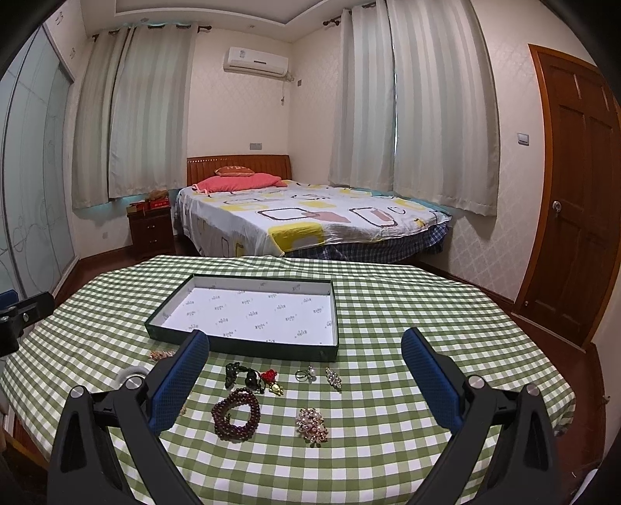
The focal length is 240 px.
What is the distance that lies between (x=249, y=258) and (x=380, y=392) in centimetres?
56.2

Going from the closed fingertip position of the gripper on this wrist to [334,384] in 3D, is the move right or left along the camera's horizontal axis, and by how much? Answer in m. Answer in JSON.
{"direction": "right", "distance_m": 0.042}

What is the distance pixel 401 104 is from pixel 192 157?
7.343 feet

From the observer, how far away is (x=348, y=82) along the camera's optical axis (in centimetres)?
184.4

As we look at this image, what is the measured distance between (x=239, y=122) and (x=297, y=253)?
99.08 inches

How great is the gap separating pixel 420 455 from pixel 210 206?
1466 millimetres

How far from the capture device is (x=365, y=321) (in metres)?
0.440

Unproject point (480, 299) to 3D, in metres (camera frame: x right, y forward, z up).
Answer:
(0.475, 0.504, -0.088)

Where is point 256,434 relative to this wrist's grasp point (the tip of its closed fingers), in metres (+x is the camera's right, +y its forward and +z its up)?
(-0.056, 0.095, -0.159)

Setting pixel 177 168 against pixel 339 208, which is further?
pixel 177 168

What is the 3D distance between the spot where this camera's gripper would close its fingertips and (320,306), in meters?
0.358

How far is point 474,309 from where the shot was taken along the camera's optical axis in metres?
0.465

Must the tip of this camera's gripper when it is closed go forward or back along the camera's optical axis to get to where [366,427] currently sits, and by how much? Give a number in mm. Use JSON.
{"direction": "forward", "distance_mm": 102}

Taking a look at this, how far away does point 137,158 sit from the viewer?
1850mm

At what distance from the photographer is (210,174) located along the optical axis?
245.6cm

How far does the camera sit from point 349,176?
2.181 m

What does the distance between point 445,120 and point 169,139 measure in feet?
8.497

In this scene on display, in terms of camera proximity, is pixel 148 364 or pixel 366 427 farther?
pixel 148 364

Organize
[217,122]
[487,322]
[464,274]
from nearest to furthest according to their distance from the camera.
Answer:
1. [487,322]
2. [464,274]
3. [217,122]

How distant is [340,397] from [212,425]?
170 mm

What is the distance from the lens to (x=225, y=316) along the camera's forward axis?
443 millimetres

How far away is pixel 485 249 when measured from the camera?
136.0cm

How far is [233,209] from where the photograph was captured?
110.1 centimetres

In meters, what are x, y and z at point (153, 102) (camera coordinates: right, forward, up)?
(-1.593, 1.694, 1.742)

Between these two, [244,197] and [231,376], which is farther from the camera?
[244,197]

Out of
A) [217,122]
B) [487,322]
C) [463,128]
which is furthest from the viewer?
[217,122]

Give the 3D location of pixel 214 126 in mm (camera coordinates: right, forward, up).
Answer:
(-1048, 2335, 1667)
